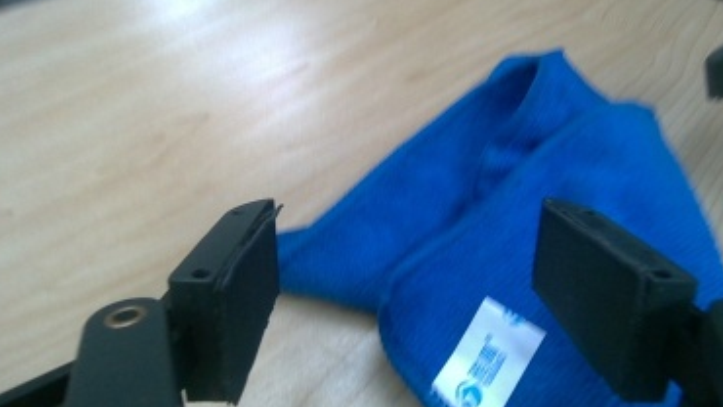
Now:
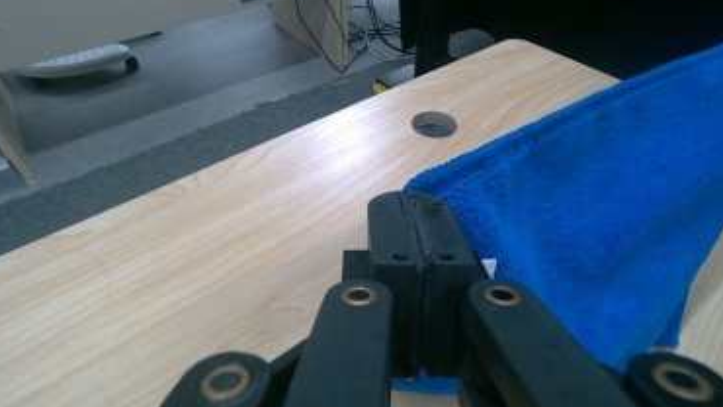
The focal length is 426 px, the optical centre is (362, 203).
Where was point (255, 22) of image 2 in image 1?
out of view
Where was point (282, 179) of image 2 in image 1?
[44, 44]
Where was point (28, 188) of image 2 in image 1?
out of view
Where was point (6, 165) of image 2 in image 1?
out of view
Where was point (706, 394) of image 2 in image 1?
on the gripper
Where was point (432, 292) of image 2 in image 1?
on the gripper
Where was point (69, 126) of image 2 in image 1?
out of view
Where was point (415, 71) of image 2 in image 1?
out of view
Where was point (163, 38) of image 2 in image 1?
out of view
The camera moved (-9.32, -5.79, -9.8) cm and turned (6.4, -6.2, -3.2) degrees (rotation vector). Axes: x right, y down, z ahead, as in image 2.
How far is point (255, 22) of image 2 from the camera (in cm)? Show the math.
Match in image 1: out of view, so can't triangulate
Estimated depth ≈ 202.1 cm
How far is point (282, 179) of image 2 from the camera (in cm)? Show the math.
Match in image 1: (44, 44)
Lens distortion: small
With the camera's turn undone = (44, 44) rotated by (-6.4, 6.2, 3.2) degrees = (127, 91)
Disparity in x = 127 − 282 = -155 px
Pixels from centre = 127 − 362 = -235 px
Depth = (focal length × move right − pixels from centre × move ahead) / disparity = (426 × (-9.32) − (-235) × (-9.8)) / (-155) = (-3970.32 − 2303) / (-155) = -6273.32 / (-155) = 40.5 cm
